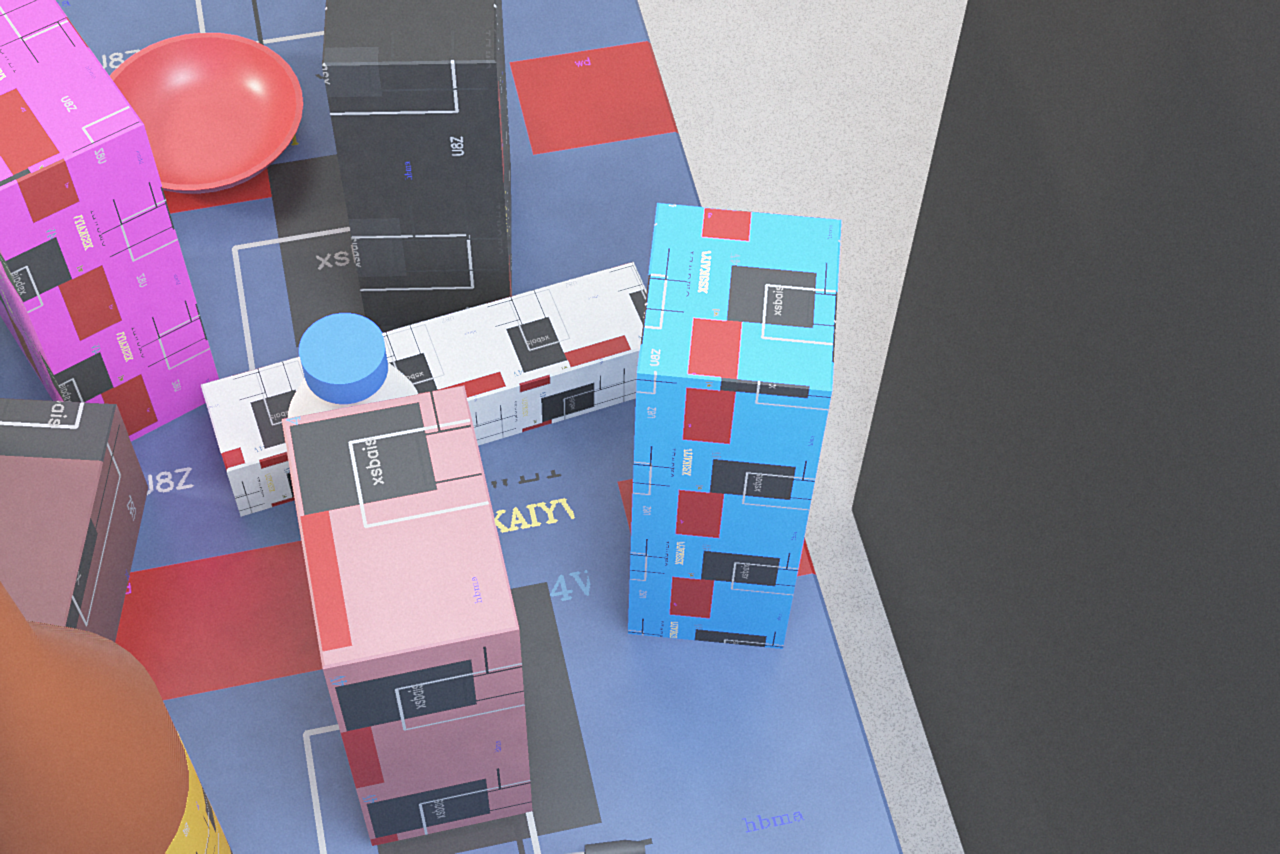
[INFO] the bowl at (211, 108) → the spot at (1007, 73) length (inches): 17.7
[INFO] the box at (422, 152) → the spot at (512, 143) length (inches): 6.3
[INFO] the spot at (920, 309) → the spot at (436, 271) length (inches): 23.3
[INFO] the spot at (433, 101) → the spot at (432, 767) length (inches): 9.8
[INFO] the box at (422, 152) range from camera (inches): 29.7
[INFO] farther from viewpoint the bowl at (211, 108) vs the spot at (432, 767): bowl at (211, 108)
[INFO] camera-nearest of the spot at (436, 271) and the spot at (1007, 73): spot at (436, 271)
